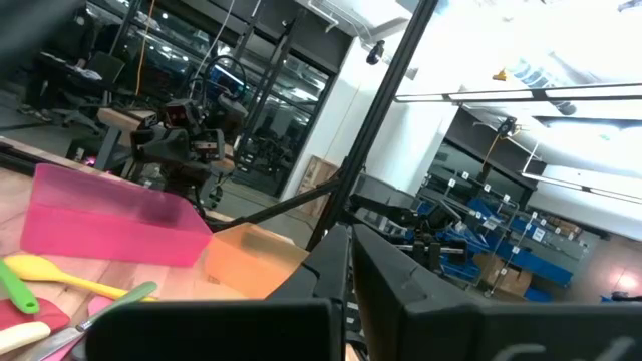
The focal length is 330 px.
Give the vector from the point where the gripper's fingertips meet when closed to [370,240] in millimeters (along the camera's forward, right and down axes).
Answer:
(-19, 3, -3)

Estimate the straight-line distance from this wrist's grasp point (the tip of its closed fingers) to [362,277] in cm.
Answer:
2.3

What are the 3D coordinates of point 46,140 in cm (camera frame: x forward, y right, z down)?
(316.6, -272.2, -42.2)

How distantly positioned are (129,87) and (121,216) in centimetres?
404.2

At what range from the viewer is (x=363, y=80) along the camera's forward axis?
5088mm

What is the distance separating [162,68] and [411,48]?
411.1 cm

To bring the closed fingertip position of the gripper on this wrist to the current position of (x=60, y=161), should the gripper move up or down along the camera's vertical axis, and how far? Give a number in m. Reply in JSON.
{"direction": "up", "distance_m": 0.070}

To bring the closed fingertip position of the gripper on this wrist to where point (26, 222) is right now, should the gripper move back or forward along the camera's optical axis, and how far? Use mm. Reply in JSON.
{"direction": "forward", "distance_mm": 299}

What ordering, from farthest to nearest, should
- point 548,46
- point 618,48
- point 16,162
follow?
point 548,46
point 618,48
point 16,162

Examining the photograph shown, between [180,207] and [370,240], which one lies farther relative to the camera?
[180,207]

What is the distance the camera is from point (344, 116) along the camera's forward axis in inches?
200.29

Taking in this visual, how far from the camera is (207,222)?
75.0 centimetres

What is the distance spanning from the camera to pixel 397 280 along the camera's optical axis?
0.223 feet

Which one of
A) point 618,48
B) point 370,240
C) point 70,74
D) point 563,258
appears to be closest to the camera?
point 370,240

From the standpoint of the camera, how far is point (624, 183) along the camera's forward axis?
428.3cm

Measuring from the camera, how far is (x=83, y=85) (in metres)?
3.678

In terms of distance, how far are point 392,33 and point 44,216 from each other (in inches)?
184.39

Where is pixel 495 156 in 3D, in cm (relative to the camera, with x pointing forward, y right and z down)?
(508.5, 270.4, -42.2)

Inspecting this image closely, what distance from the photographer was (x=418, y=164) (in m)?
4.720

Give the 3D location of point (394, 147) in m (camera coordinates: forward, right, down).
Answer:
(4.850, 1.067, -0.534)

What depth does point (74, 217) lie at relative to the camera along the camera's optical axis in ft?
1.422

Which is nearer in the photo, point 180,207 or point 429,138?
point 180,207

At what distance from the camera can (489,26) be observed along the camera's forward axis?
316.2 centimetres

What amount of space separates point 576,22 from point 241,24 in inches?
145.71

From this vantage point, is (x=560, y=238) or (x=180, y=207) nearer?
(x=180, y=207)

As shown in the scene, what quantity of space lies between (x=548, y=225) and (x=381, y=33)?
375.5 centimetres

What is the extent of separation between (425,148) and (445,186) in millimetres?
708
